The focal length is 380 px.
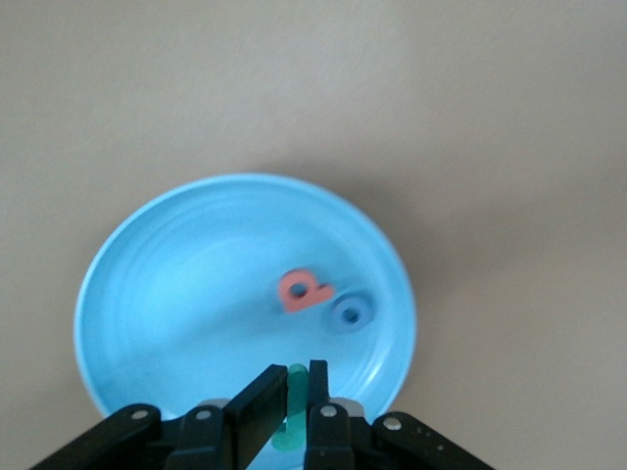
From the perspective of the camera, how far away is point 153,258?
22.4cm

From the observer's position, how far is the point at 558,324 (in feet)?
0.904

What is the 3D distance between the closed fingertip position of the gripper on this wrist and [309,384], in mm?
27

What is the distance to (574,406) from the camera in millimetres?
294

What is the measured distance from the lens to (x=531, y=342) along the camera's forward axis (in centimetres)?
27.7

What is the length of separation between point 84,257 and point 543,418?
0.349 meters

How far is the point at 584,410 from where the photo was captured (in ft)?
0.972

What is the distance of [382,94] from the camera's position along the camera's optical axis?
0.225 metres

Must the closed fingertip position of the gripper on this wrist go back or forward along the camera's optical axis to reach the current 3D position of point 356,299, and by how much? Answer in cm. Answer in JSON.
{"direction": "forward", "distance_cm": 7.8}

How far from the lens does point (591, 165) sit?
0.819 feet

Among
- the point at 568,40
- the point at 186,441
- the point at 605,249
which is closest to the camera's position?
the point at 186,441

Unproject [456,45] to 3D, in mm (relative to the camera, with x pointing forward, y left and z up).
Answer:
(223, -83, 115)

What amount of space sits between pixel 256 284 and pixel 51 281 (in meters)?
0.124

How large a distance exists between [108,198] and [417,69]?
7.81 inches

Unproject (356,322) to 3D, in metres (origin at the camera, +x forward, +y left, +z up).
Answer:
(0.245, -0.025, -0.054)

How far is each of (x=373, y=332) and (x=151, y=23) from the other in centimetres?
22.3

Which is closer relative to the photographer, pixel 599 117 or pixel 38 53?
pixel 38 53

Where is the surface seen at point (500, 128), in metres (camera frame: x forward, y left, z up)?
(0.238, -0.116, 0.070)

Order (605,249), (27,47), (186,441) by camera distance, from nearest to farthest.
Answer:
(186,441), (27,47), (605,249)

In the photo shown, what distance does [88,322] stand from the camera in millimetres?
213

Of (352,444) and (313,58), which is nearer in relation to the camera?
(352,444)

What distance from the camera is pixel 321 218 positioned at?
0.748ft

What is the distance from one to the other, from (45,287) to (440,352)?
26.3 centimetres

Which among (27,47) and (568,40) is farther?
(568,40)

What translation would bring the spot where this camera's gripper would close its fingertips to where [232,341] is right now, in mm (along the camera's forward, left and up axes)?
(80, 44, -4)

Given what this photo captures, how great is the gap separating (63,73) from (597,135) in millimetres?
324

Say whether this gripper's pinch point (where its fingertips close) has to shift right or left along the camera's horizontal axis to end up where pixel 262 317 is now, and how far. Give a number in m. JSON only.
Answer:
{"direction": "left", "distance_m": 0.025}
